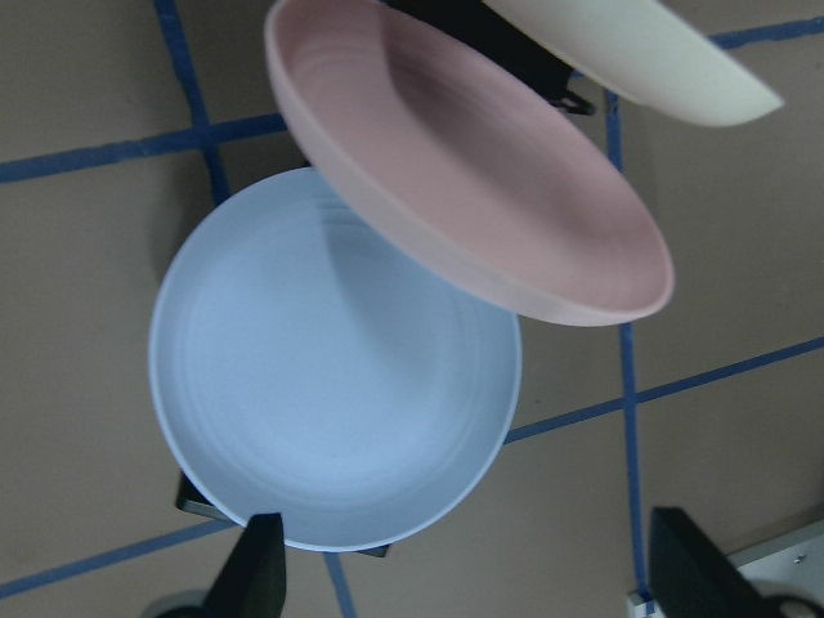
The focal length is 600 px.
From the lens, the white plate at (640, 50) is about 18.7 centimetres away.
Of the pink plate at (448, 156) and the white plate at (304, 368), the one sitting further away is the white plate.
